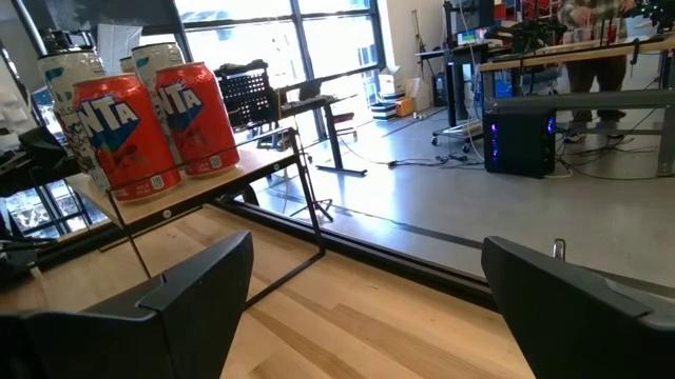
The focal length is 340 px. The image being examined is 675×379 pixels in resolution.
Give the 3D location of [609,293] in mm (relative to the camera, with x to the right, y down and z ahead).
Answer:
(54, 21, 68)

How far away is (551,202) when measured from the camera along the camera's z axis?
2.29m

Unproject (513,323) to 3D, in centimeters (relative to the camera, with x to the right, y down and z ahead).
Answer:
(4.6, 3.6, 9.2)

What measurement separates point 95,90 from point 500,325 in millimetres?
426

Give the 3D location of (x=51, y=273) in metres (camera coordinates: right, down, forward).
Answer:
(-0.496, 0.141, 0.574)

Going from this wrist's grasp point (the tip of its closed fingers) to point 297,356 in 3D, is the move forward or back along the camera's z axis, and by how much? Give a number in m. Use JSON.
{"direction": "forward", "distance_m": 0.206}

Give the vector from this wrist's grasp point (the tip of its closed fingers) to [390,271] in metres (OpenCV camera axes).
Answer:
(0.048, 0.079, 0.302)

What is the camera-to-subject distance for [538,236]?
196.1 cm

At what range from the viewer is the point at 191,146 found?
0.37m

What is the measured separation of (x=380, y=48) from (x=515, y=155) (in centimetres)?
317.9

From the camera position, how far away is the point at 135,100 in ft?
1.06

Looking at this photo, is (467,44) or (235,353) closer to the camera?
(235,353)

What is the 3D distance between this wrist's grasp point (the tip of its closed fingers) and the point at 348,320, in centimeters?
26.4

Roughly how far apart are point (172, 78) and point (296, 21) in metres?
4.40

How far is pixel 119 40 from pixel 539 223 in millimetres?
3411

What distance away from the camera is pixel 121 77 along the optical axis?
1.070 feet

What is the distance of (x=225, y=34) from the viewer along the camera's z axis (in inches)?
146.16

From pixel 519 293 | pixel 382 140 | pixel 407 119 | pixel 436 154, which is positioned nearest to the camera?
pixel 519 293

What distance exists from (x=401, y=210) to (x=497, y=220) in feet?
2.27

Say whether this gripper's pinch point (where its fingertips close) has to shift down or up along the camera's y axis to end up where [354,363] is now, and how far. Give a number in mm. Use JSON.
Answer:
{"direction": "down", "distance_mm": 133}

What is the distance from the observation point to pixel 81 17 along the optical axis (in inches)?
115.81

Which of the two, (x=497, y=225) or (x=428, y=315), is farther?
(x=497, y=225)

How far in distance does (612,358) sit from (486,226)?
2.28 meters

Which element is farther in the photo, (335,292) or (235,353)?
(335,292)

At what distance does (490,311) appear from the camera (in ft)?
1.06

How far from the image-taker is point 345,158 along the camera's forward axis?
416.1 cm

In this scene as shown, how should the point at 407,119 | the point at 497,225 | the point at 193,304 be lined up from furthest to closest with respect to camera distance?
the point at 407,119 → the point at 497,225 → the point at 193,304
